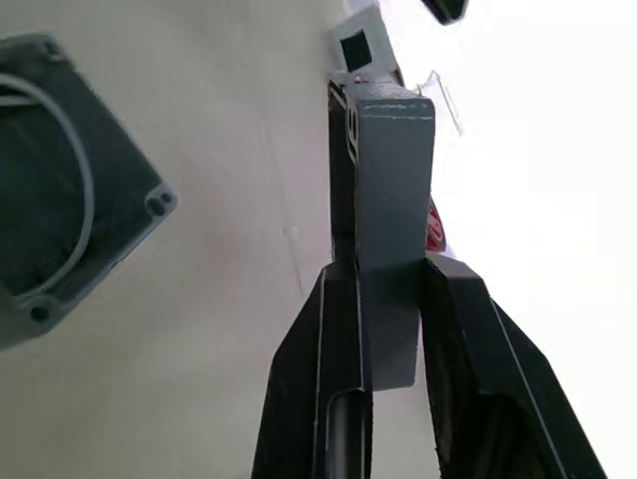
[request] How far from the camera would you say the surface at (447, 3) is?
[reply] Approximately 16.9 centimeters.
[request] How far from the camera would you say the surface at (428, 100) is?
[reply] Approximately 8.2 centimeters.
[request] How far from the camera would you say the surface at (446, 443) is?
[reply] Approximately 6.8 centimeters.
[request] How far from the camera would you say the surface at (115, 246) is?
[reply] Approximately 14.2 centimeters.
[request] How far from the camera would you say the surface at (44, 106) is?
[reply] Approximately 13.2 centimeters.
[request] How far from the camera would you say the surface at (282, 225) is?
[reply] Approximately 31.4 centimeters.
